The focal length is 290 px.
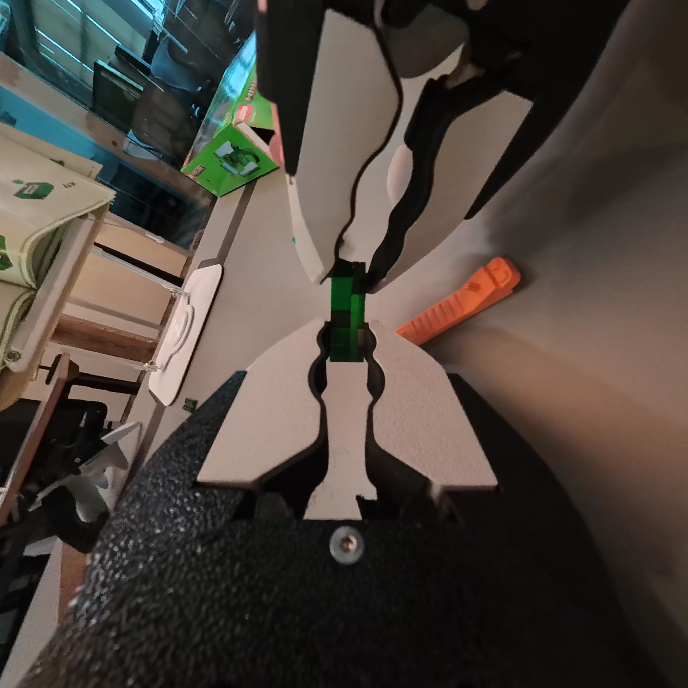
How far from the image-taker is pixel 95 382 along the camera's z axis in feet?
5.290

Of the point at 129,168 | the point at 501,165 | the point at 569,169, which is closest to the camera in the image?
the point at 501,165

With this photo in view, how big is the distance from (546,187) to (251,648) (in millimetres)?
196

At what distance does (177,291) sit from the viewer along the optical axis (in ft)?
1.628

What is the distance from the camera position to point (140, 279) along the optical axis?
3.244m

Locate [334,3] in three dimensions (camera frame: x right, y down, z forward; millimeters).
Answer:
(-2, -83, 70)

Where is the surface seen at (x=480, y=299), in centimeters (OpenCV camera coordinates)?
(6.7, -2.2, 14.1)

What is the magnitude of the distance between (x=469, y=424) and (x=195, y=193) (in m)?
4.067

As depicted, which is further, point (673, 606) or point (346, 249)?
point (346, 249)

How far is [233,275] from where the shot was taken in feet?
1.326

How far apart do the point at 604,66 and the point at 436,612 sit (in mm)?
234

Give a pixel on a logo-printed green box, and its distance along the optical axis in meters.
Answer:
(232, 160), 0.432 meters

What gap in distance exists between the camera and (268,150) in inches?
14.44

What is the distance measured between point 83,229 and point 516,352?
497 millimetres

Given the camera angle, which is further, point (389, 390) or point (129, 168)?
point (129, 168)

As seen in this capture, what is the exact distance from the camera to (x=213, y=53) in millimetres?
2710

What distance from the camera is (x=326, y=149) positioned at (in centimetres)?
9.3

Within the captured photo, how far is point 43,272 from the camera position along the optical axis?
345 mm
